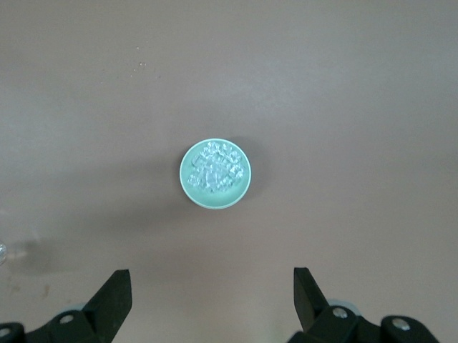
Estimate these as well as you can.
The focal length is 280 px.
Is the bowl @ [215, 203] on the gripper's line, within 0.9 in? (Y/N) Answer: N
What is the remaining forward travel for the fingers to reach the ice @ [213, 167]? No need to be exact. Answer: ~38 cm
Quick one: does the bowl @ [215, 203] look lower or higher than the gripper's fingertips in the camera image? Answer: higher
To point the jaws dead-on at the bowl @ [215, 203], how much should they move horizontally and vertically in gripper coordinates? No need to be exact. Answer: left: 1 cm, down: 4 cm
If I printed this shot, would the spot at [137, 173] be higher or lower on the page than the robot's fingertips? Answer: higher
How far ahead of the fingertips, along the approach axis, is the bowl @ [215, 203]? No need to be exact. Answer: ~37 cm
